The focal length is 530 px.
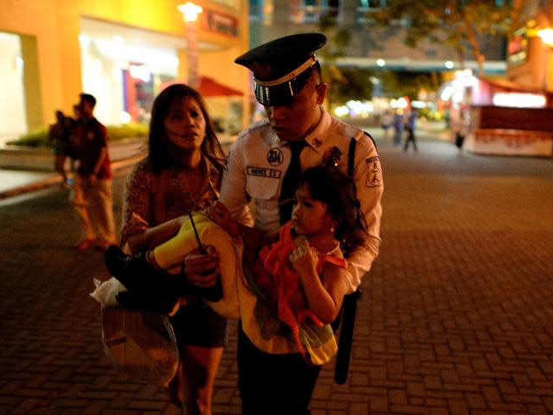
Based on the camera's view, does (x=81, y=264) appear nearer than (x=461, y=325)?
No

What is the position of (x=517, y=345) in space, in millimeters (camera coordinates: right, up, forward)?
(2004, -1145, 4354)

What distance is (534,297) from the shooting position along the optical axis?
5.48m

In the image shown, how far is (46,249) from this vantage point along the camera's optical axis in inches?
283

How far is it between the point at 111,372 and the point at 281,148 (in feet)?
8.65

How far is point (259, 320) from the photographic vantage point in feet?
6.42

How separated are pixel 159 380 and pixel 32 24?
53.6 feet

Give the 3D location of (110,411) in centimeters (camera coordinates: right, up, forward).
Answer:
(-105, -129, 341)

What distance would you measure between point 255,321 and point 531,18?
31542 millimetres

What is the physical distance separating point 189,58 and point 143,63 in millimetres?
19911

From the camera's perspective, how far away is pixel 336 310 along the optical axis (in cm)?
184

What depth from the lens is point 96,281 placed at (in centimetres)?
231

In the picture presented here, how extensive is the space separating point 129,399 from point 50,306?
2078 millimetres

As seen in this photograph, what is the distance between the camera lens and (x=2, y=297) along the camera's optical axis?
18.0 ft

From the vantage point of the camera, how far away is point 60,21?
17.0 metres

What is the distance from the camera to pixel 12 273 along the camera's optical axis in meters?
6.20

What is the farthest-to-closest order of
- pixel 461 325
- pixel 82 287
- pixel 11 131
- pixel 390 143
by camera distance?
pixel 390 143
pixel 11 131
pixel 82 287
pixel 461 325

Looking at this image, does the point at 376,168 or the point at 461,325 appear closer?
the point at 376,168

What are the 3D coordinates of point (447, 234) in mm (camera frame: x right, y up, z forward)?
(2679, -424, 8260)

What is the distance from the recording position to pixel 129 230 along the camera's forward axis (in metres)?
2.48

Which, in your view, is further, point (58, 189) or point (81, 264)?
point (58, 189)

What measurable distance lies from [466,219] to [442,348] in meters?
5.58

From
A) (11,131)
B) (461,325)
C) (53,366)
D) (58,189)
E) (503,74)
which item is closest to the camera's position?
(53,366)
